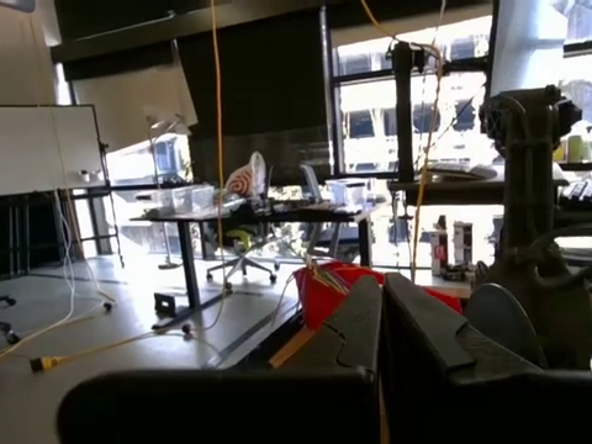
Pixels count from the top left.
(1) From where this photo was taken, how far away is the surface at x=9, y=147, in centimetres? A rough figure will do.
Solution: Around 382 cm
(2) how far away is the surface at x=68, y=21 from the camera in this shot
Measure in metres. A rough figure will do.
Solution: Around 4.61 m
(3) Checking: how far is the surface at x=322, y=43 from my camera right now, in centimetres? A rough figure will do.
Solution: Around 345 cm
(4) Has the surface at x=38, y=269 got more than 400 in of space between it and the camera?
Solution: No
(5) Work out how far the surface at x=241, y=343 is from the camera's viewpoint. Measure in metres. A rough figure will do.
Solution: Around 2.57 m
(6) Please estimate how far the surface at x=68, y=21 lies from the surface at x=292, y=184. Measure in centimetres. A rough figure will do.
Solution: Around 320 cm
